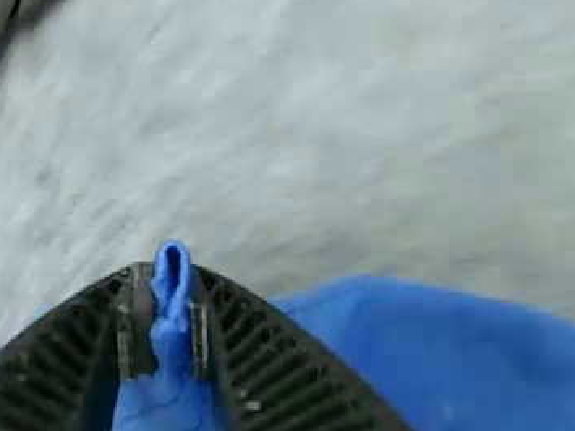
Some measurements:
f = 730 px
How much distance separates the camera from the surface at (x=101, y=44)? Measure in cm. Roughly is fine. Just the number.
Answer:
24
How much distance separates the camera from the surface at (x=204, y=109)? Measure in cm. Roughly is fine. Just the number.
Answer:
25
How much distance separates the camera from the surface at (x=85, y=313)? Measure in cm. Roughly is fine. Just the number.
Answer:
12
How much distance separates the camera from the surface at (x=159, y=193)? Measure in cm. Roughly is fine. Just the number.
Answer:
25
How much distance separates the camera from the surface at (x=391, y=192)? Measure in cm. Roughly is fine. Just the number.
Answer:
27
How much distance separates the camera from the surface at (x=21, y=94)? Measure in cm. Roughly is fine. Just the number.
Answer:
24
